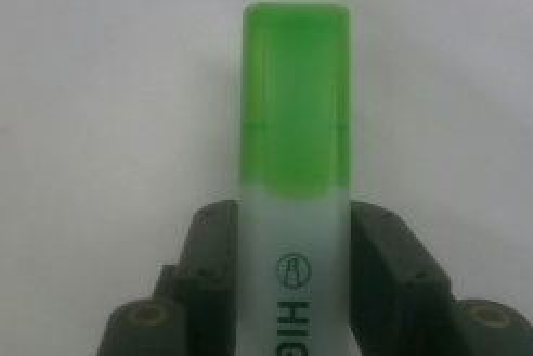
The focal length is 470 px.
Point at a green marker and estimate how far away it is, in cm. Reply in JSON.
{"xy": [293, 200], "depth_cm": 8.0}
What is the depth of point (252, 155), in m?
0.08
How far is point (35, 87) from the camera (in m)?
0.13
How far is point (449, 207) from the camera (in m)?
0.13
